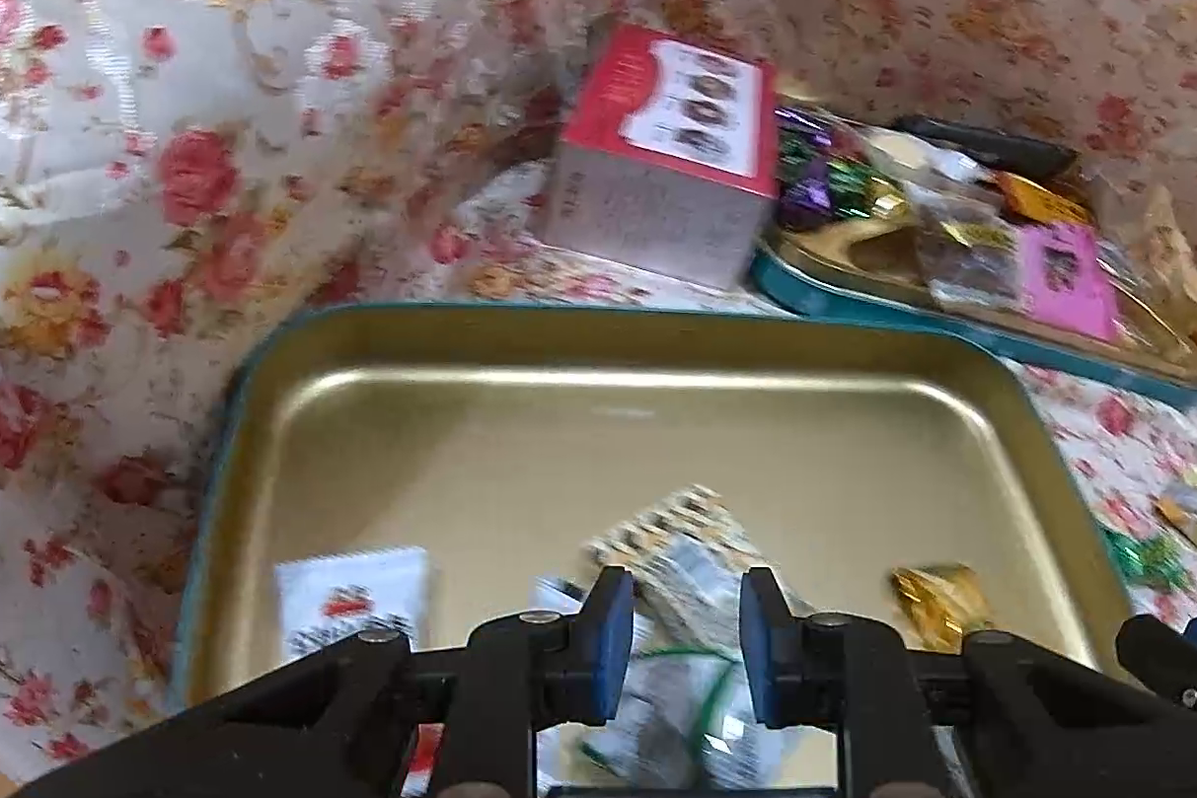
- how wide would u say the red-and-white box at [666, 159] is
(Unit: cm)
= 9.7
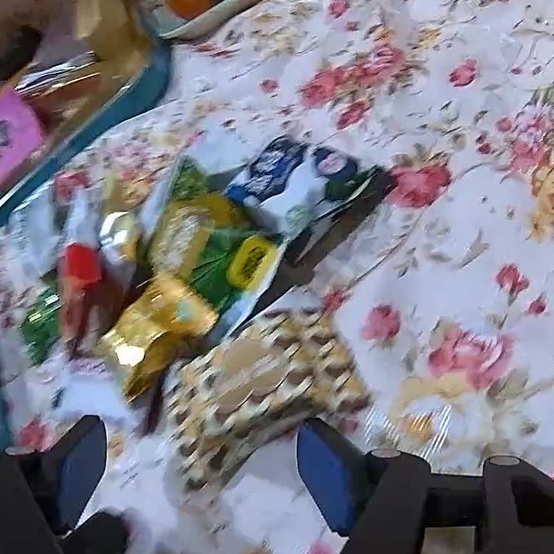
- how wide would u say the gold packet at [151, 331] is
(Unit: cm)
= 2.6
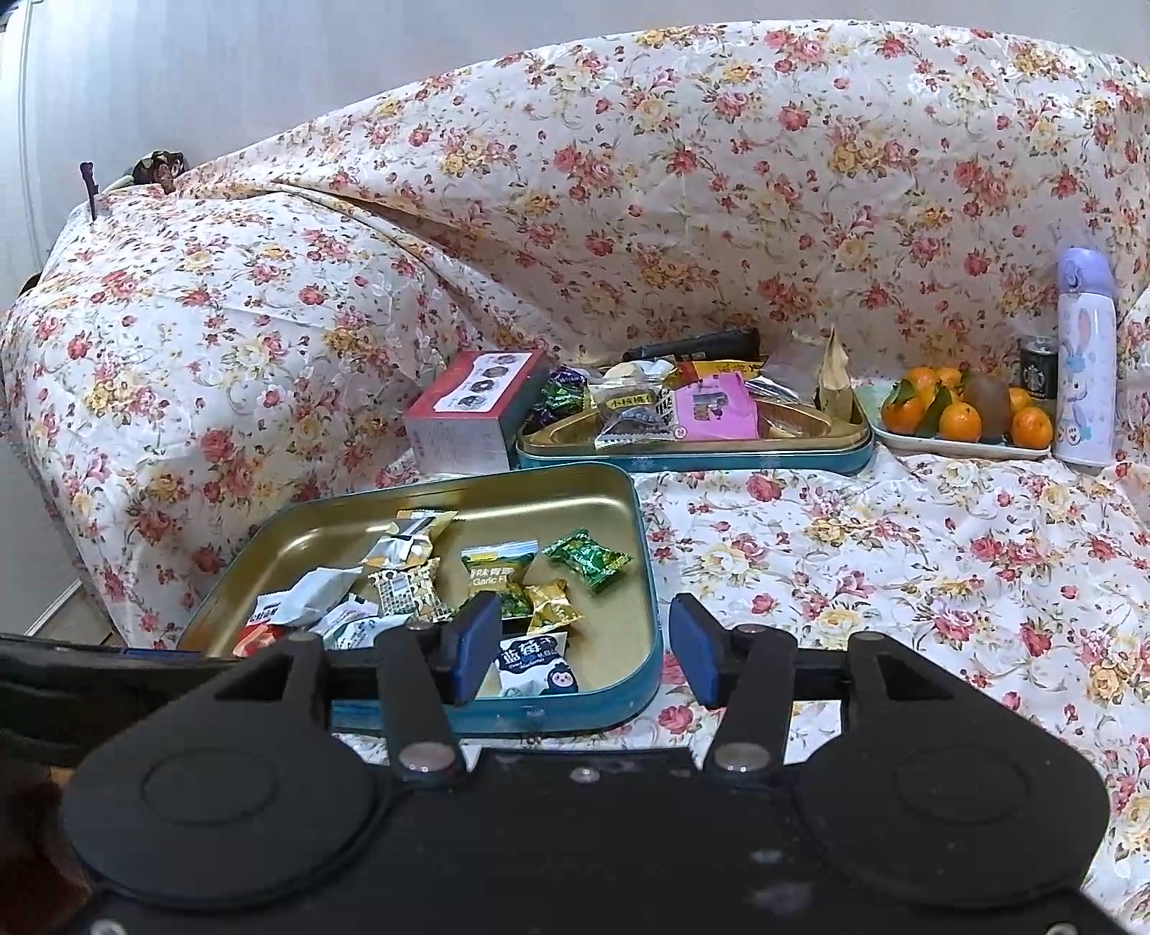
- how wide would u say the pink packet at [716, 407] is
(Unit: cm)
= 6.8
